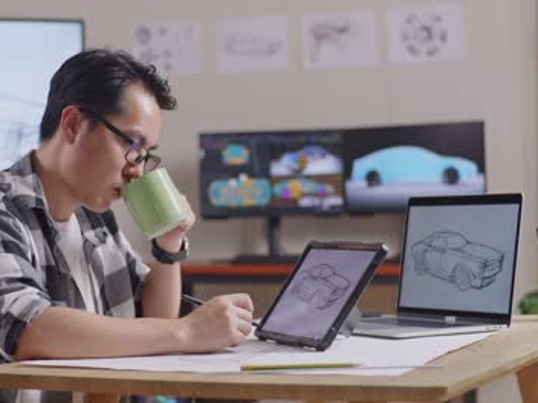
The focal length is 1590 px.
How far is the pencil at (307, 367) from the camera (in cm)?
214.9
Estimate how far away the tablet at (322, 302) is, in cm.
270.4
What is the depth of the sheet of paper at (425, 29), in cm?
597.5
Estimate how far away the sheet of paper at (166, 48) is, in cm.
624.3
